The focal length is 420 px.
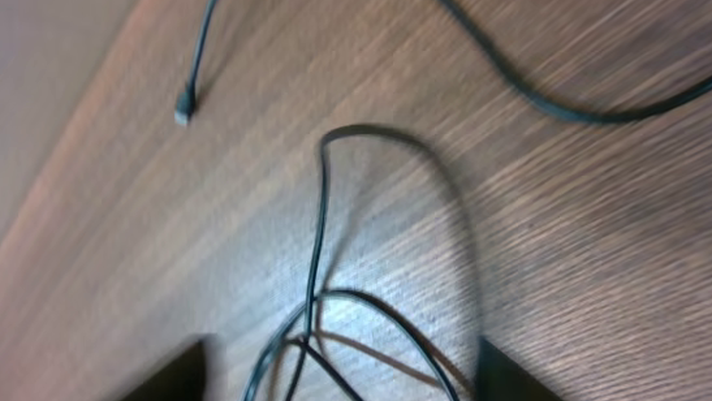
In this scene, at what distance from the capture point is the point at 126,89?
29.4cm

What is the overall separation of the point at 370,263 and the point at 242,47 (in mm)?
139

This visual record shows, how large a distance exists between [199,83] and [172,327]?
159mm

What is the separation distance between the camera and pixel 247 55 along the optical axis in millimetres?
231

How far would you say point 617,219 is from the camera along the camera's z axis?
0.143 metres

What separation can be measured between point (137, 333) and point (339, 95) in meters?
0.231

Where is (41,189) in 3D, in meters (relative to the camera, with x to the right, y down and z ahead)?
(-0.286, -0.010, 0.374)

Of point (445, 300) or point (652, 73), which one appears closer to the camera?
point (652, 73)

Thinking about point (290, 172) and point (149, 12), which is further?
point (149, 12)

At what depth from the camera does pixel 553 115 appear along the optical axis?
0.498ft

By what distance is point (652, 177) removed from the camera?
0.137m

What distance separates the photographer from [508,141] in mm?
161

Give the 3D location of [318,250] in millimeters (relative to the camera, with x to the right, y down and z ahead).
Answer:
(-19, 25, 209)

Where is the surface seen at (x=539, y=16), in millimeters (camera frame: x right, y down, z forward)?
(66, -67, 153)

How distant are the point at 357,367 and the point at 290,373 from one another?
4.3 centimetres

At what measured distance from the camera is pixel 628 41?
0.140 meters

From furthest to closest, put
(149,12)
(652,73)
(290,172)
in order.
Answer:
(149,12) → (290,172) → (652,73)

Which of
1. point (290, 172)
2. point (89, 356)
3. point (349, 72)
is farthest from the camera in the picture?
point (89, 356)

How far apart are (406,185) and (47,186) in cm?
35.0

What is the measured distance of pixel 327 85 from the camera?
0.204m

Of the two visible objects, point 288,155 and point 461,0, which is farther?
point 288,155

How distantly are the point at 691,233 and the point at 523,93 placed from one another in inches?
2.76

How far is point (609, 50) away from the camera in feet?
0.467
